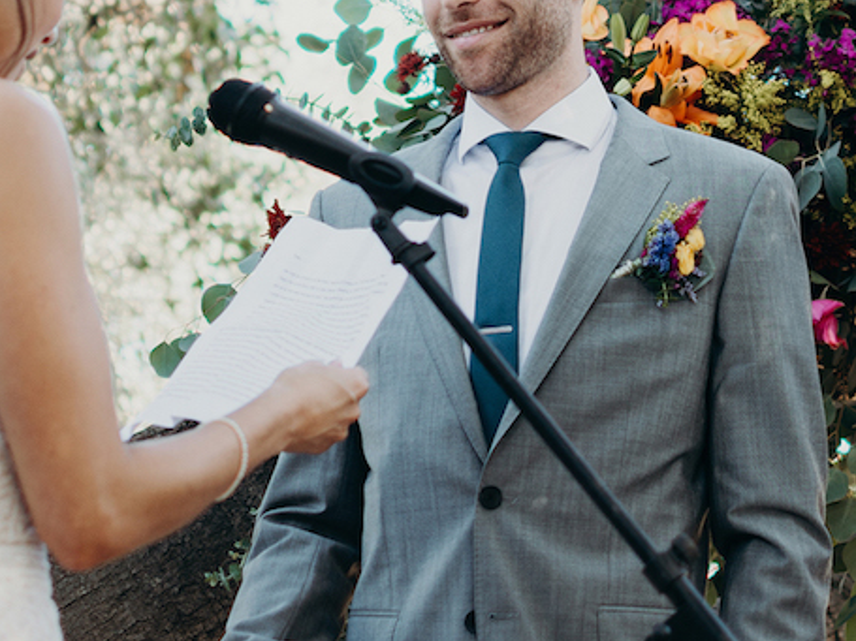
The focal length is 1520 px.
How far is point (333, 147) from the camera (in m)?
1.53
